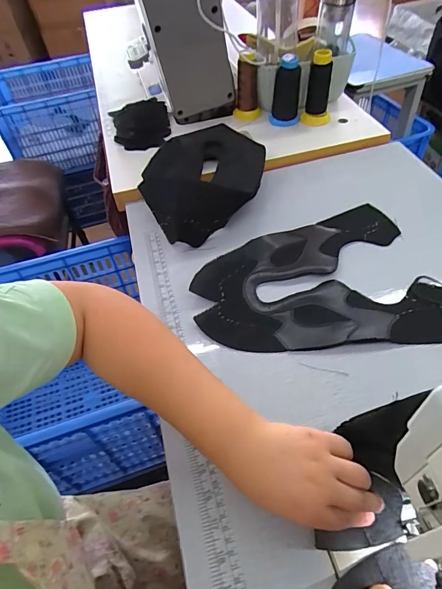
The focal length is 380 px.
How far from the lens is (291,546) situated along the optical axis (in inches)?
13.16

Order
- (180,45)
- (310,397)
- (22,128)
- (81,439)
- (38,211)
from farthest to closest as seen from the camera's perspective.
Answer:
(22,128) > (38,211) > (180,45) > (81,439) > (310,397)

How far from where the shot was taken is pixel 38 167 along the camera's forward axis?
1299mm

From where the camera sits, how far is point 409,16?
77.68 inches

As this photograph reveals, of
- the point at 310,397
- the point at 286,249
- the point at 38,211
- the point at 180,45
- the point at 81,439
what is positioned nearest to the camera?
the point at 310,397

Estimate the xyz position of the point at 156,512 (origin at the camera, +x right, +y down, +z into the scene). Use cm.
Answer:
(-8.8, 29.9, 51.6)

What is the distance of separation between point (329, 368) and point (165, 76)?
751 millimetres

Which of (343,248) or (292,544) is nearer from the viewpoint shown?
(292,544)

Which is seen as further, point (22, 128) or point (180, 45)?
point (22, 128)

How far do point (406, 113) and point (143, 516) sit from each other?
45.55 inches

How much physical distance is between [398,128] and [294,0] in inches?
21.48

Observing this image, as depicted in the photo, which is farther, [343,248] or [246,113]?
[246,113]

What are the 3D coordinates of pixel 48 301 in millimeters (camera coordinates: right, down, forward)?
(-149, 6, 325)

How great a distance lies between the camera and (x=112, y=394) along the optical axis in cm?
57.3

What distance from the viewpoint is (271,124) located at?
774 millimetres

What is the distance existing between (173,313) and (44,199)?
86.0 centimetres

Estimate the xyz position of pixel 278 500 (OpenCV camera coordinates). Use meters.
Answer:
(0.047, 0.169, 0.307)

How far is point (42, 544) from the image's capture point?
278 mm

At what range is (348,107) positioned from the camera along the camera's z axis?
808mm

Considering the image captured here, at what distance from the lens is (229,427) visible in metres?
0.327

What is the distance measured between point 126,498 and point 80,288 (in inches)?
13.16

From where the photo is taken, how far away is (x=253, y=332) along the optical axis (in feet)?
1.560

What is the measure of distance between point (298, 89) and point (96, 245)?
53.0cm
